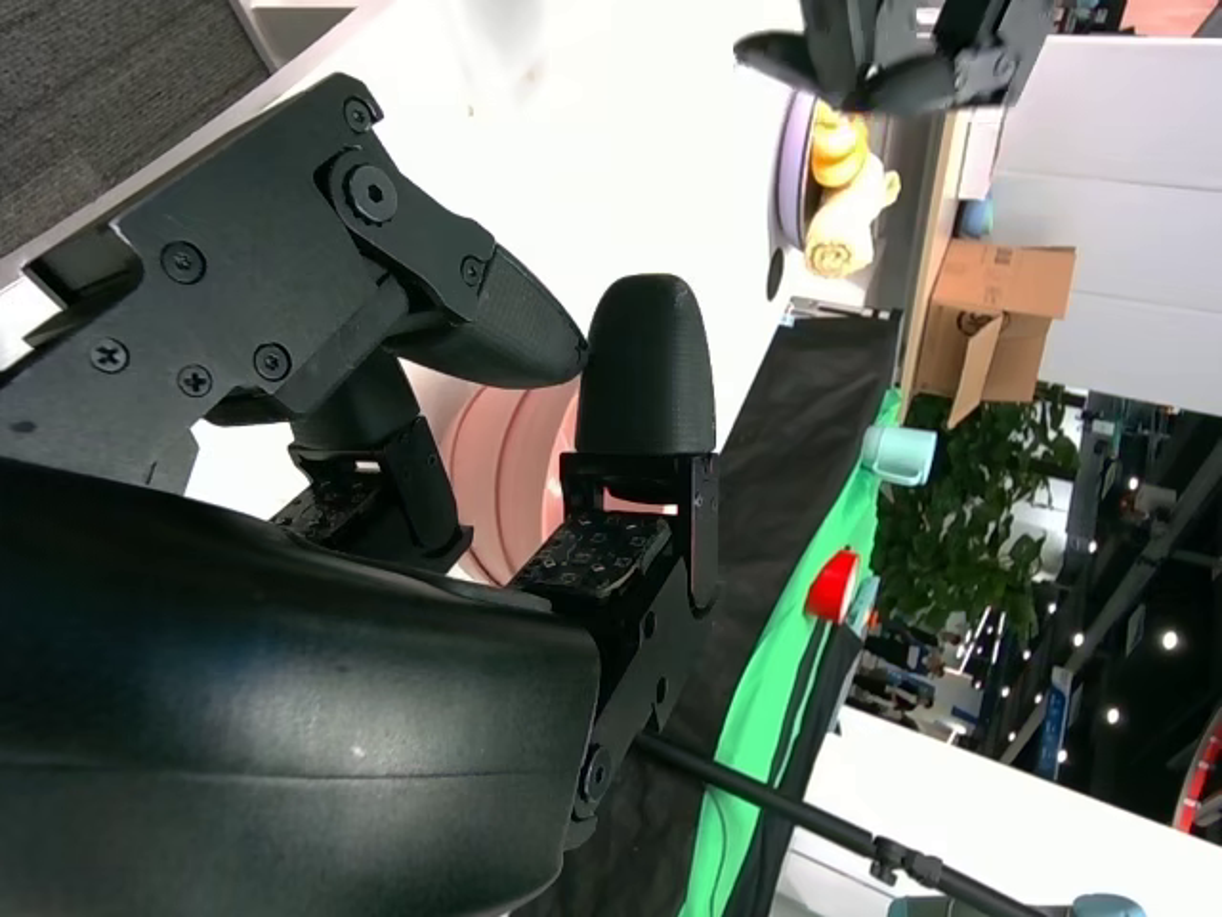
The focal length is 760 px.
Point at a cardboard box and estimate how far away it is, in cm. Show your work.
Position in the image: (999, 297)
Endpoints: (971, 412), (1012, 247)
Size in pixels = √((1012 - 971)² + (412 - 247)²) = 170 px
Real size ≈ 44.8 cm
Distance = focal length × real size / size in pixels = 760 × 44.8 / 170 = 200.3 cm
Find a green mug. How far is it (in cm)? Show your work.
Position in the image: (898, 453)
Endpoints: (864, 448), (933, 461)
Size in pixels = √((933 - 864)² + (461 - 448)²) = 70 px
Real size ≈ 9.5 cm
Distance = focal length × real size / size in pixels = 760 × 9.5 / 70 = 103.1 cm
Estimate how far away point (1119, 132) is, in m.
1.728
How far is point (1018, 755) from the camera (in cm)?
538.3
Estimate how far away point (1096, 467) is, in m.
5.315
